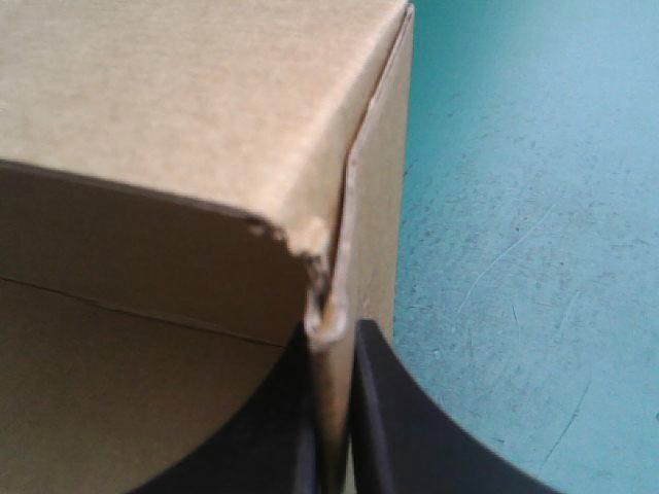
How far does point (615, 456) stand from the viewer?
0.760 feet

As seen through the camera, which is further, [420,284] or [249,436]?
[420,284]

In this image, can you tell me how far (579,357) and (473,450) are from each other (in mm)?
221

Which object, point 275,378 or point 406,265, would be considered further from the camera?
point 406,265

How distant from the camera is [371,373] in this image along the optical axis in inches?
3.63

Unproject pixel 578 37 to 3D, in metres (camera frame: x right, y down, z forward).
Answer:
(0.196, -0.146, 0.403)

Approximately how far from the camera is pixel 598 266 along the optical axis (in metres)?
0.287

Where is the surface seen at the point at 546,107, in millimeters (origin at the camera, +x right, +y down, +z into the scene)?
(154, -82, 363)

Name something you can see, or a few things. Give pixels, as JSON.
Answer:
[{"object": "side wall", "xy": [376, 206]}]

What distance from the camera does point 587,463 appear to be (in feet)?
0.758

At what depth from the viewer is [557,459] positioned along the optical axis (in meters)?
0.233

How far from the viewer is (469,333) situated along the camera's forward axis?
0.272m

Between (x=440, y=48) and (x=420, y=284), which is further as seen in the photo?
(x=440, y=48)

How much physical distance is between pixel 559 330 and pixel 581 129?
15.3 centimetres

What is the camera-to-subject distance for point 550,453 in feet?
0.772

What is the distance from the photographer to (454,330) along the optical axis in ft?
0.898

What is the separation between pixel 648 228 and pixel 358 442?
0.279 meters

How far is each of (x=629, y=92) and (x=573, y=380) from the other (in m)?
0.223
